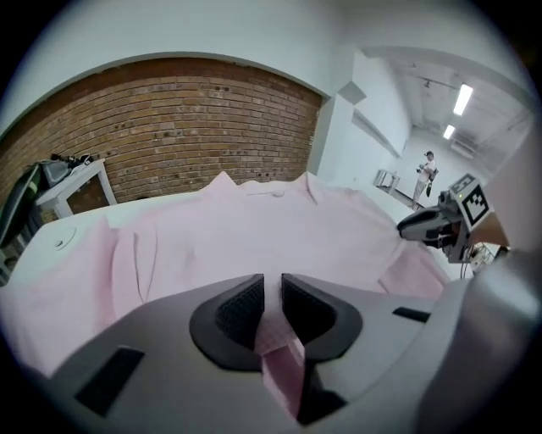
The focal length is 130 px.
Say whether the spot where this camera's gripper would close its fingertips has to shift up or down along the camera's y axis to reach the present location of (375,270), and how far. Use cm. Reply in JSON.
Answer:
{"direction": "down", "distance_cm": 2.0}

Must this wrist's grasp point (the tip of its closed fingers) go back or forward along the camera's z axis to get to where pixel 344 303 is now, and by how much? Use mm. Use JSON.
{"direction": "back", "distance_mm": 57}

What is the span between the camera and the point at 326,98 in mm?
1103

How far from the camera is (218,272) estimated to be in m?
0.113

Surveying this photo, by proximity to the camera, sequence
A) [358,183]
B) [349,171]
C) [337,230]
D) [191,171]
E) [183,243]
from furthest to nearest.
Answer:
[358,183] → [349,171] → [191,171] → [337,230] → [183,243]

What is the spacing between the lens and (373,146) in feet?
7.459

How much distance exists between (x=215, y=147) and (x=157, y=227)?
42.62 inches

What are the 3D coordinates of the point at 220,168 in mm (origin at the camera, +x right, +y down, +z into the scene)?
(-469, -415, 1100)

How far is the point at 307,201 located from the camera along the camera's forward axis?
0.250 meters

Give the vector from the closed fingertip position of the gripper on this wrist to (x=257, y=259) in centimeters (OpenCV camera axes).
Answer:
(-2.3, -0.5, 1.8)

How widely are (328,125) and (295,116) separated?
398mm

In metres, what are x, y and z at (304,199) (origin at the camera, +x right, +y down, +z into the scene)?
(0.066, -0.028, 0.252)

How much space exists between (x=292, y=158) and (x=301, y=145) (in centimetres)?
19.4

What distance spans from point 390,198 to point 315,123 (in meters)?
1.352

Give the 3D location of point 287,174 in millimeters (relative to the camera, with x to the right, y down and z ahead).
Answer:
(198, -486, 1546)

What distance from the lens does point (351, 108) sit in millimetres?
1167

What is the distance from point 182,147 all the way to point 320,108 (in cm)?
152.2

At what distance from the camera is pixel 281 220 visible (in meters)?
0.173

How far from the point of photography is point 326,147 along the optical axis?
134.4 cm

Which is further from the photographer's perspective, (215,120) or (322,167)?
(322,167)

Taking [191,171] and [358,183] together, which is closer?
[191,171]

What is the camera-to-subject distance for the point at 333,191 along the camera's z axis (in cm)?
30.2

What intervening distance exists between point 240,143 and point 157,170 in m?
0.744

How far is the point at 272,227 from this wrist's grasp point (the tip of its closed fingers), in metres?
0.060

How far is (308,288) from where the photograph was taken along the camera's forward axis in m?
0.077

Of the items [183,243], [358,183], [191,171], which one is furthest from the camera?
[358,183]

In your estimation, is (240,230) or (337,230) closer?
(240,230)
